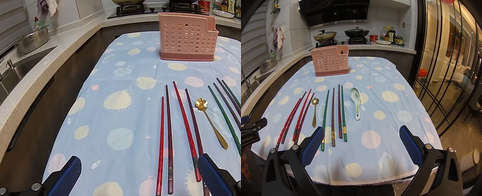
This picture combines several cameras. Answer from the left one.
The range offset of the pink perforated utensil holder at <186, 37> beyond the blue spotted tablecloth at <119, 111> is 6.7 centimetres.
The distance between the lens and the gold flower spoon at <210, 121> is 22.9 centimetres.
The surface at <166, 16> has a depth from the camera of 33.3 centimetres.
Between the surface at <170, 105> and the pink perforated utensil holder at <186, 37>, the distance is 23.0 centimetres.
